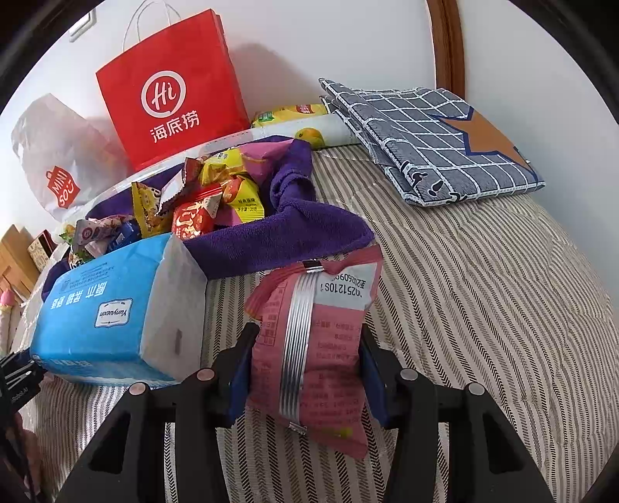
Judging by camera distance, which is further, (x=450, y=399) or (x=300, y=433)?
(x=300, y=433)

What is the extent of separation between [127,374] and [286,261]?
0.130 metres

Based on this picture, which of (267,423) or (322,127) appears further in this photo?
(322,127)

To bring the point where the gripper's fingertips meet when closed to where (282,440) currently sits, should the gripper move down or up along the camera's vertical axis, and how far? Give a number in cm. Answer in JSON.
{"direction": "down", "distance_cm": 4.8}

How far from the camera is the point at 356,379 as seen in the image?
0.091 meters

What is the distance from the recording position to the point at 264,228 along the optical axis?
0.151m

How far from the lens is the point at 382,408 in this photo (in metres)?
0.062

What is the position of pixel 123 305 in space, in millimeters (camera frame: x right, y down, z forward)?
(-91, 18, 92)

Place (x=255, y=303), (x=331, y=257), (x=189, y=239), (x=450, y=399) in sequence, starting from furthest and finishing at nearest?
(x=331, y=257) → (x=189, y=239) → (x=255, y=303) → (x=450, y=399)

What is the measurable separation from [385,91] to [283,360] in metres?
0.472

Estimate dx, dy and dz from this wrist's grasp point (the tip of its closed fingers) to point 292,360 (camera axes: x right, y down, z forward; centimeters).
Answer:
(-0.6, -0.2, -4.4)

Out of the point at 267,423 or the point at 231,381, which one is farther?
the point at 267,423

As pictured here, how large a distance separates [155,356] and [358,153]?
1.065ft

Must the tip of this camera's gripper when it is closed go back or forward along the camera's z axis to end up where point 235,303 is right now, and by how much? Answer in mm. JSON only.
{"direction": "forward", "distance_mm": 29}

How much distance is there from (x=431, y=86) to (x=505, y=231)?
1.548ft

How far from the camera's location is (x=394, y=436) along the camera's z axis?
0.087 m

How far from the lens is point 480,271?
14.3 centimetres

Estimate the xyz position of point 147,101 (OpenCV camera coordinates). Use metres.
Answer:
(-0.255, -0.271, 0.249)

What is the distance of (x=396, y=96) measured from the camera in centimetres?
31.7

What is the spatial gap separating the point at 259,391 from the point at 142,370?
59mm

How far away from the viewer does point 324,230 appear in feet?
0.546

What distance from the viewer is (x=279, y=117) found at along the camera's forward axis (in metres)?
0.339

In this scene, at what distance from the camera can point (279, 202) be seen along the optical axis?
7.00 inches

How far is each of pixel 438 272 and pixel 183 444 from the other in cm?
17.0

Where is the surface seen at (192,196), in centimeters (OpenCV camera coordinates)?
(-10.1, -6.5, 19.1)

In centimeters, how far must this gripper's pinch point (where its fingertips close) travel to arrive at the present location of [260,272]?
6.5

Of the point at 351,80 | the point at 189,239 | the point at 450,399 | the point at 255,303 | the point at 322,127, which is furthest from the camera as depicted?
the point at 351,80
